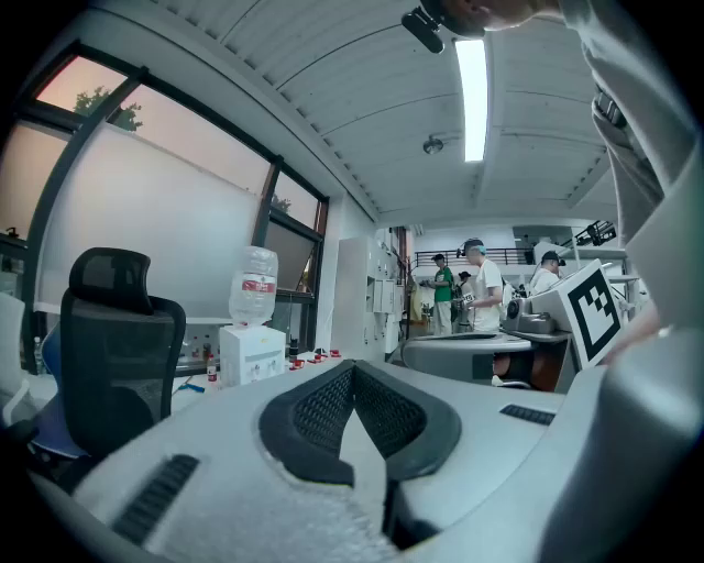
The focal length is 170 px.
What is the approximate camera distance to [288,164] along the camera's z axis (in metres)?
1.75

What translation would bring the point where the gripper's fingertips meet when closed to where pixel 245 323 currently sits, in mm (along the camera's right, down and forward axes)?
(-590, 200, 702)

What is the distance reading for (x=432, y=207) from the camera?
112.06 inches

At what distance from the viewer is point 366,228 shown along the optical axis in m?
3.03

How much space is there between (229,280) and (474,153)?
8.788ft

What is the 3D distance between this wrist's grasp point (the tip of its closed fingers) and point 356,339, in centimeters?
181.2

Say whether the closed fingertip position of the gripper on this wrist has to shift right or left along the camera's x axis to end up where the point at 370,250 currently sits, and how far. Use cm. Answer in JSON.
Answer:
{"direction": "right", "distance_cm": 22.6}

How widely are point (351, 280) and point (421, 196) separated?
6.771 ft

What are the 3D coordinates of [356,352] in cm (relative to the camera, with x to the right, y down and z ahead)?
(6.6, 83.7, 177.1)

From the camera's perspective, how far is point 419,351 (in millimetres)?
110

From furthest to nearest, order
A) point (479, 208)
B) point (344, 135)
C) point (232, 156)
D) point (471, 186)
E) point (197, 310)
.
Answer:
1. point (479, 208)
2. point (471, 186)
3. point (344, 135)
4. point (232, 156)
5. point (197, 310)

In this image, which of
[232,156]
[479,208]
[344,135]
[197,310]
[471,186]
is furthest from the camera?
[479,208]

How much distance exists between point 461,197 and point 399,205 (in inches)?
45.35

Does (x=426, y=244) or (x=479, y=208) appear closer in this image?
(x=479, y=208)

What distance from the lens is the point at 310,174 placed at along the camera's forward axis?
1965 millimetres

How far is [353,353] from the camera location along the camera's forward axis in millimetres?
1785

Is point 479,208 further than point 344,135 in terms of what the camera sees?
Yes

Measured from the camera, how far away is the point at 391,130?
1.50m

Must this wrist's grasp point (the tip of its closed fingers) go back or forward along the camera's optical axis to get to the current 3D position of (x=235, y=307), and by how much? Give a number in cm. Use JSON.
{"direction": "forward", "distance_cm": 69.2}

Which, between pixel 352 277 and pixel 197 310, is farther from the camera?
pixel 352 277

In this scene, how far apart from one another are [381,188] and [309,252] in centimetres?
163.5

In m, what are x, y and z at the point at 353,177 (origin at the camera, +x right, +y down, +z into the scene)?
(0.041, -1.590, 2.377)

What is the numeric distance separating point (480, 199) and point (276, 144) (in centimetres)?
304.6

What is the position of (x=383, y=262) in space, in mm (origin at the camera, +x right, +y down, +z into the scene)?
(472, -235, 2392)

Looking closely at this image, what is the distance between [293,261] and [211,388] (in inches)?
60.78

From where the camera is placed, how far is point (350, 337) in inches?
72.60

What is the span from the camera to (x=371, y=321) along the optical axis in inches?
78.49
